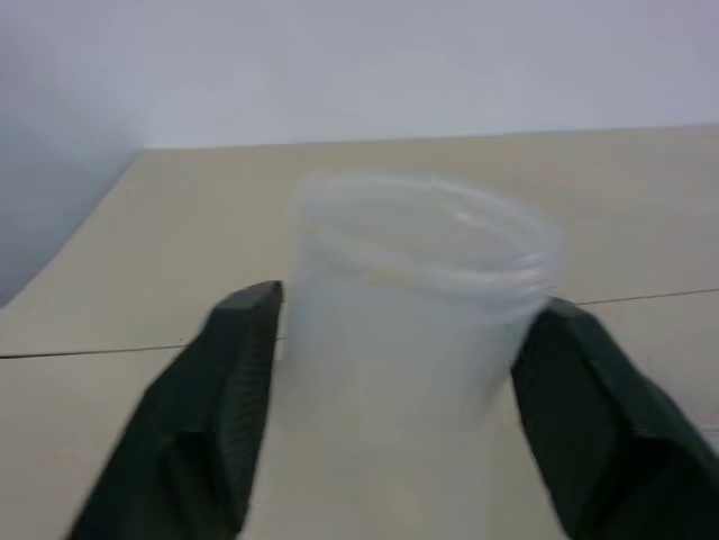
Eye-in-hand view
Q: What's the distance to the spot at pixel (221,519) from the camera position? (Unit: cm)
A: It's about 6.5 cm away.
Q: What's the distance to the spot at pixel (262,423) from the camera position? (Unit: cm)
A: It's about 7.6 cm away.
Q: What's the distance to the spot at pixel (227,396) from the camera position? (Unit: cm)
A: It's about 6.2 cm away.
Q: What's the distance to the spot at pixel (612,344) from the camera position? (Unit: cm)
A: It's about 7.1 cm away.
Q: What's the distance to the spot at pixel (602,500) from the camera position? (Unit: cm)
A: It's about 6.5 cm away.
Q: What's the distance to the spot at pixel (601,518) from the camera position? (Unit: cm)
A: It's about 6.6 cm away.
Q: Less than 10 cm from the camera: is that where the spot at pixel (234,513) is?
A: yes
Q: How much is the distance from the spot at pixel (221,519) to the spot at pixel (602,500)? (Unit: cm)
A: Around 5.6 cm, point to point.
